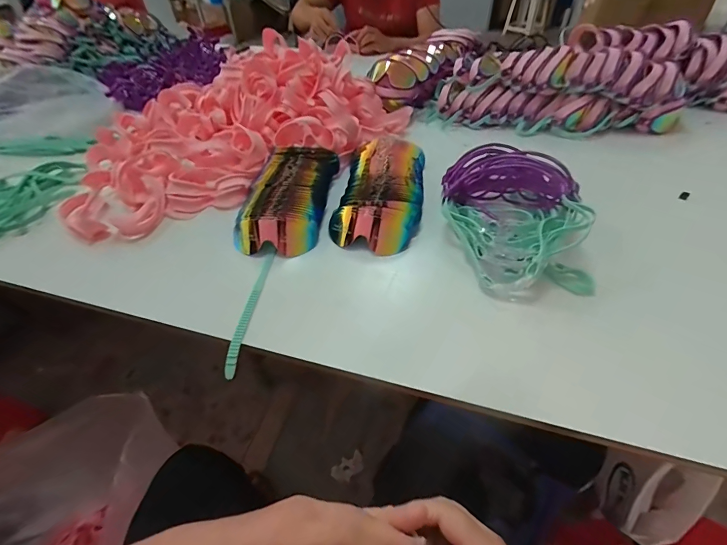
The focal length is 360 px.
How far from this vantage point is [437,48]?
0.950 metres

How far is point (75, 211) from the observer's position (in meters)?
0.624

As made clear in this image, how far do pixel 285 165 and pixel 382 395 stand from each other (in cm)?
72.6

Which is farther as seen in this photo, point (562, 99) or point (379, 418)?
point (379, 418)

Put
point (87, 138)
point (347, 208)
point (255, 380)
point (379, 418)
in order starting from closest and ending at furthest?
1. point (347, 208)
2. point (87, 138)
3. point (379, 418)
4. point (255, 380)

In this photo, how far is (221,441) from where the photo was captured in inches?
41.33

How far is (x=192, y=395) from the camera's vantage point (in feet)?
3.851

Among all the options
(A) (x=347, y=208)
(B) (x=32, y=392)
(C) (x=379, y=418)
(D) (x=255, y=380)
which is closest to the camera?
(A) (x=347, y=208)

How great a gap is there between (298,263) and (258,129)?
14.28 inches

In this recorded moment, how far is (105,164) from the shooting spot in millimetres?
736

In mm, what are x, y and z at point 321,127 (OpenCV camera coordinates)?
(-85, -297, 732)

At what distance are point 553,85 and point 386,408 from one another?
90.7 cm

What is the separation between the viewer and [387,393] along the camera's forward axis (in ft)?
3.466

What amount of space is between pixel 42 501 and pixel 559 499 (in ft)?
3.708

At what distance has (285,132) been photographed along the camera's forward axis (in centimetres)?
68.0

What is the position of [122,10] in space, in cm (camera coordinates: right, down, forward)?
(-99.8, -108.8, 148.2)

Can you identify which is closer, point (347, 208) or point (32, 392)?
point (347, 208)

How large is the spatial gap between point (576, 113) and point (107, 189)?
0.940 metres

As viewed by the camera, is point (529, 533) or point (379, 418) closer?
point (529, 533)

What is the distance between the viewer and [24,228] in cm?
60.3

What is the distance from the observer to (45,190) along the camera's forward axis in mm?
716

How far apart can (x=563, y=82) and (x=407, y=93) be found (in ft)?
1.075

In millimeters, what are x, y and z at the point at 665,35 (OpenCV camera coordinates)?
(677, -531, 803)
